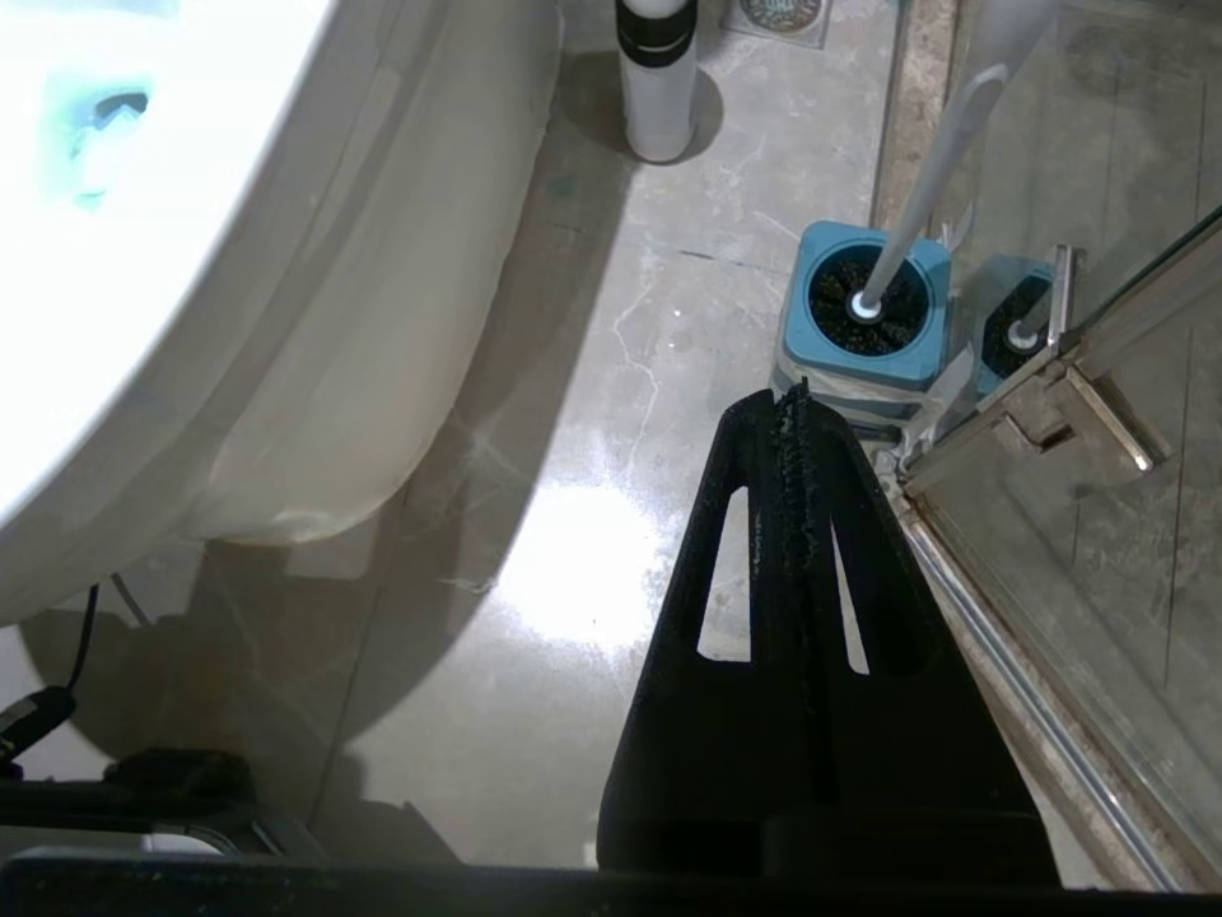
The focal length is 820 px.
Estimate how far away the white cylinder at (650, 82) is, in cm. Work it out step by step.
Actual size ≈ 6.0 cm
Edge pixels: (621, 82), (696, 82)
Size in pixels = 696 - 621 = 75 px
Distance from the camera = focal length * actual size / size in pixels = 820 * 6.0 / 75 = 65.6 cm
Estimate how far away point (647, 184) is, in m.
0.739
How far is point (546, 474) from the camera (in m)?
0.672
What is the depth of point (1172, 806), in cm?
53.7
